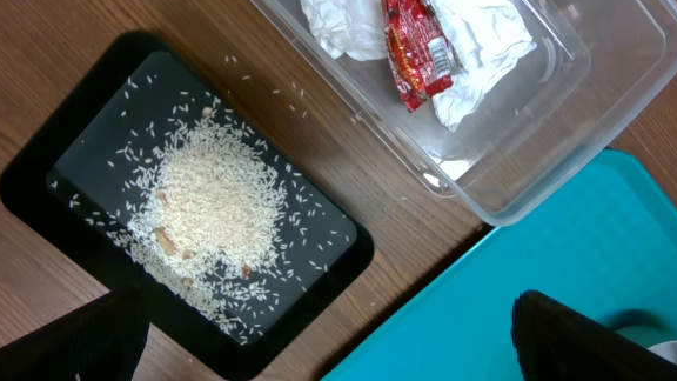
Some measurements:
> What is the two-direction offset between the gripper axis and the red wrapper at pixel (x=421, y=58)? Answer in a sentence.
Depth aside, aligning with the red wrapper at pixel (x=421, y=58) needs a move of 0.074 metres to the right and 0.016 metres up.
> Is the black tray at pixel (x=58, y=169) positioned less than 0.1 metres from the arm's fingertips?
no
> Along the gripper's pointing direction, would the teal tray at pixel (x=607, y=249) lie beyond a 0.3 metres advance?
no
> The red wrapper at pixel (x=421, y=58): still ahead of the fingertips after they advance 0.2 metres in the direction they face?
yes
> The teal tray at pixel (x=607, y=249) - right of the hand or not?
yes
